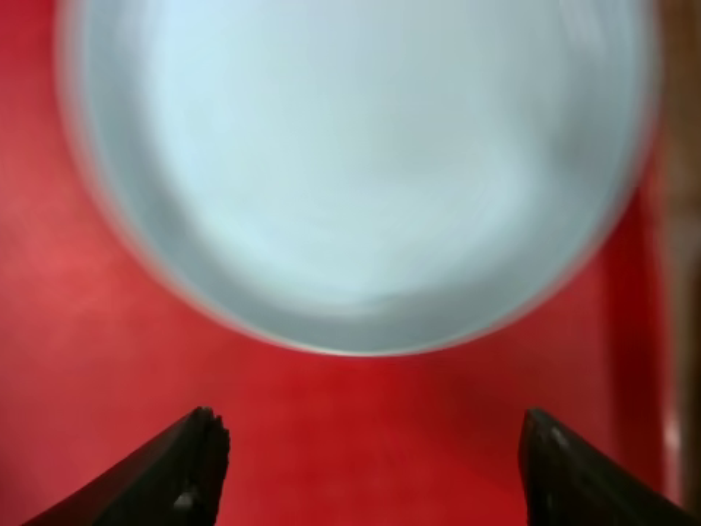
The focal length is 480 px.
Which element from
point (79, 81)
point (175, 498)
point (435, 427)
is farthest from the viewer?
point (435, 427)

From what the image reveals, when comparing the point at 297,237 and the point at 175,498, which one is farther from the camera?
the point at 297,237

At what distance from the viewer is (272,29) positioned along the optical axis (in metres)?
0.164

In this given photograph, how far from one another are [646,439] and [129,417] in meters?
0.200

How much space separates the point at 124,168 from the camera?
16.5 centimetres

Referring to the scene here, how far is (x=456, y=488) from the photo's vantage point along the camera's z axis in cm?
18.8

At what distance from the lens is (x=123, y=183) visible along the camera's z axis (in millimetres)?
167

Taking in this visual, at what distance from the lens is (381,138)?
0.170 meters

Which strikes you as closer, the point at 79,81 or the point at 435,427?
the point at 79,81

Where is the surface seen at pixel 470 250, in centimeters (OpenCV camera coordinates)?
(4.4, -0.5, 17.3)

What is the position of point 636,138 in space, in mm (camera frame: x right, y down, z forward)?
(104, -45, 166)

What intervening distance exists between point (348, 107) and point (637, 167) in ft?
0.356

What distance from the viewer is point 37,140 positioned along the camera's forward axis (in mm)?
166

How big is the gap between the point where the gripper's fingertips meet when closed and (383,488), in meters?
0.107

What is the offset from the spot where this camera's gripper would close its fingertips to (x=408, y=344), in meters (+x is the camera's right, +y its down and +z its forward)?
(0.018, -0.004, 0.078)

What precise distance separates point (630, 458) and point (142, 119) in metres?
0.225

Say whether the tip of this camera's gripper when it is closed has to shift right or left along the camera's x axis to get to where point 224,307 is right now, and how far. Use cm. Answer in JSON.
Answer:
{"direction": "left", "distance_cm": 4.9}

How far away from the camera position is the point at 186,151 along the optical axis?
16.6cm

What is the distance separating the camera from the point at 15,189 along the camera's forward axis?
0.167 meters

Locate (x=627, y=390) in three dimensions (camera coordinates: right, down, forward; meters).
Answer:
(0.111, 0.051, 0.184)

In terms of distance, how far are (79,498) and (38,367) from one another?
138mm

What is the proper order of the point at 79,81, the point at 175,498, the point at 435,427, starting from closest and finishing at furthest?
1. the point at 175,498
2. the point at 79,81
3. the point at 435,427

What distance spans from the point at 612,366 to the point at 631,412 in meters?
0.020

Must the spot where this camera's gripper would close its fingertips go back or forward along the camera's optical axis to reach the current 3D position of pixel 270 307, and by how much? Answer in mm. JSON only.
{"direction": "forward", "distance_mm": 80}

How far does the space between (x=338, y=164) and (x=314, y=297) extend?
4.9 centimetres

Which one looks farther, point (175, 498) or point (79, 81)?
point (79, 81)

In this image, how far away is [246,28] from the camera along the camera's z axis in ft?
0.536
